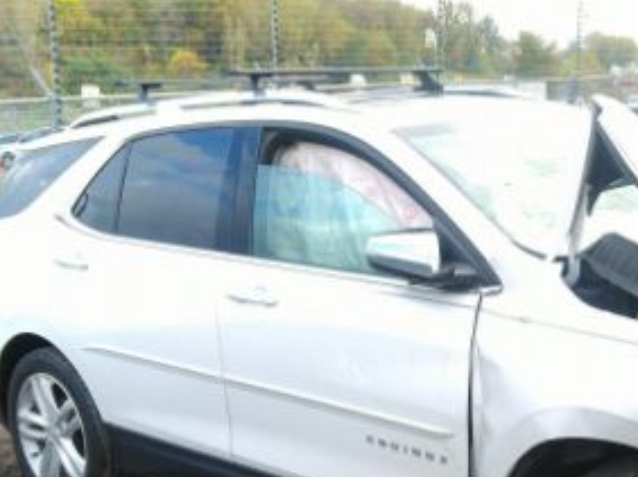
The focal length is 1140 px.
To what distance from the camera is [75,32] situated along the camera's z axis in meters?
16.8

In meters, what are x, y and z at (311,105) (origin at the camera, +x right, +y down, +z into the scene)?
(-0.02, -0.48, 4.22)

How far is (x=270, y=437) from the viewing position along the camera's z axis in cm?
403

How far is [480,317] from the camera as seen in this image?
10.9 ft

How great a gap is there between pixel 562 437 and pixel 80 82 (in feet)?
61.8

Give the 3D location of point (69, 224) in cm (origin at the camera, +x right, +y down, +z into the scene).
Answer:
(-104, -5, 499)

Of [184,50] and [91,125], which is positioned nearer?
[91,125]

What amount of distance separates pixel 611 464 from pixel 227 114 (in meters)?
2.10

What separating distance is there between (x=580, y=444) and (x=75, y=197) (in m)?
2.68

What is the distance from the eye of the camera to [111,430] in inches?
186

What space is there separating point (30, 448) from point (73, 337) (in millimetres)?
707

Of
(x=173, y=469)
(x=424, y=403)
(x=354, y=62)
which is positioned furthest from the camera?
(x=354, y=62)

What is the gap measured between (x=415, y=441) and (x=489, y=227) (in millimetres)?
705

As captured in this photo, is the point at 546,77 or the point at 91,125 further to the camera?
the point at 546,77

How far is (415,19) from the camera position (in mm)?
16832

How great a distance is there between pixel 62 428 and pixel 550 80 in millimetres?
15547

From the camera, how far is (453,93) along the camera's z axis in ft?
15.6

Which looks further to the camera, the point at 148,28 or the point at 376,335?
the point at 148,28

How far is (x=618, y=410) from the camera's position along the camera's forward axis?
9.69 feet

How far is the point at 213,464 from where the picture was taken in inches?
169

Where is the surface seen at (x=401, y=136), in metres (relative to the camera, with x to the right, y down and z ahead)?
(0.28, -0.34, 3.87)

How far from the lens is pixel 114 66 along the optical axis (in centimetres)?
1756

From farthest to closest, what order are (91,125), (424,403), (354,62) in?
1. (354,62)
2. (91,125)
3. (424,403)
